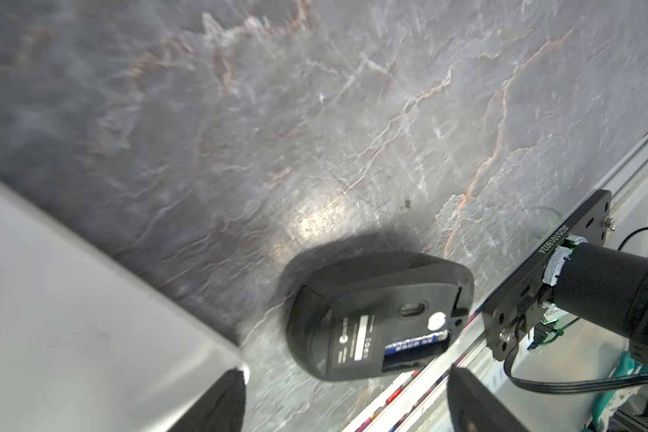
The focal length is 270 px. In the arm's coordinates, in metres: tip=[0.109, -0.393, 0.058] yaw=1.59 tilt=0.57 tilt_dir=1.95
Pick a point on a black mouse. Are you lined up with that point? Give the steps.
Black mouse: at (378, 317)
Where the gripper would land: (317, 352)
Error right in the picture ~ 0.026 m
Error up in the picture ~ 0.010 m
Picture right, in the arm's axes = (cos(yaw), sin(yaw)) = (cos(1.59), sin(1.59)) = (-0.019, 1.000)
Picture up, in the arm's axes = (-sin(yaw), cos(yaw)) = (-1.000, -0.019)
Move = error right * picture right + error up * picture up = 0.026 * (-0.019, 1.000) + 0.010 * (-1.000, -0.019) = (-0.010, 0.026) m
Target = tip + move = (0.109, -0.393) + (-0.010, 0.026) = (0.099, -0.367) m
Distance to move = sqrt((-0.010)**2 + 0.026**2) = 0.028 m
Lined up (within 0.02 m)? 0.028 >= 0.02, so no
